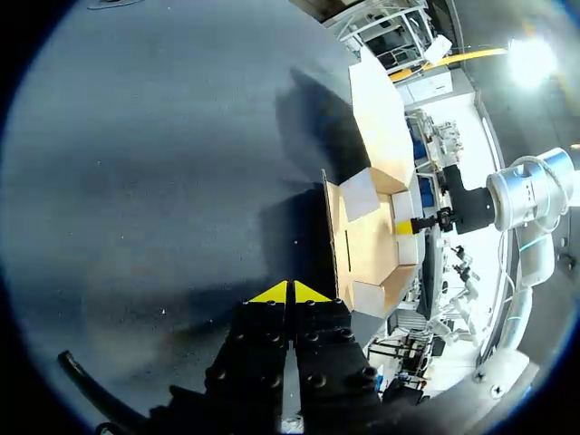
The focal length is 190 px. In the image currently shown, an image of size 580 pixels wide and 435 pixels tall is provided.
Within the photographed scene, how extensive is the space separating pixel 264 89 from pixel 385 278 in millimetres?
290

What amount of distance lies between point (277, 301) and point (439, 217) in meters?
0.27

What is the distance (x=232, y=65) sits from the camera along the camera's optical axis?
11.9 cm

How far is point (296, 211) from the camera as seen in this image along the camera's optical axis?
0.480 ft

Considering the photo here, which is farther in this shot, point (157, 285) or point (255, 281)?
point (255, 281)

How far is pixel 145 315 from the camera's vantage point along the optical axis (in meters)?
0.06

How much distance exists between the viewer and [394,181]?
0.23m

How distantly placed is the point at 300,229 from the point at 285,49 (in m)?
0.22

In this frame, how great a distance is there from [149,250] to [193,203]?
0.04 meters

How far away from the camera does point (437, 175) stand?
3253mm

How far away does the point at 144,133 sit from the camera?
0.07 meters

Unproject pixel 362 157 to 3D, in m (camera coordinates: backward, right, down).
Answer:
(-0.250, 0.099, -0.078)

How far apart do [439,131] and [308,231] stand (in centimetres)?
526.7

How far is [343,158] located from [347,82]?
199 mm

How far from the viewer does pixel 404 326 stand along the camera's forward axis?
1.48 m

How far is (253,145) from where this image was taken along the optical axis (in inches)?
4.97

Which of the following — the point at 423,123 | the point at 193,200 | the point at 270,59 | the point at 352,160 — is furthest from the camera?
the point at 423,123

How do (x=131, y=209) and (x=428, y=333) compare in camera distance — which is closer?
(x=131, y=209)

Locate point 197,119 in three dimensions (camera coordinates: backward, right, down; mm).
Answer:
(-98, -59, -58)

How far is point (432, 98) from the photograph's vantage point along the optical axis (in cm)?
291.0

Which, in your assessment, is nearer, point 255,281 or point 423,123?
point 255,281

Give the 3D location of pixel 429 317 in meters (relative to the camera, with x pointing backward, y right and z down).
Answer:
(-1.006, 1.043, 0.798)

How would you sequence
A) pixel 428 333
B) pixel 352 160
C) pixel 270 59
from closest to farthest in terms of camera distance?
pixel 270 59 < pixel 352 160 < pixel 428 333
